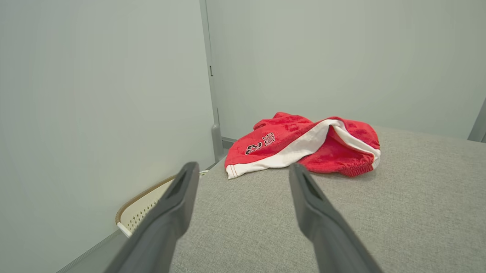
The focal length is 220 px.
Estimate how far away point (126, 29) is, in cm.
52.7
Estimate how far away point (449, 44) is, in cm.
58.4
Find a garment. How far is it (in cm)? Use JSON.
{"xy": [334, 145], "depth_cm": 33.9}
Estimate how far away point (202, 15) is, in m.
0.697
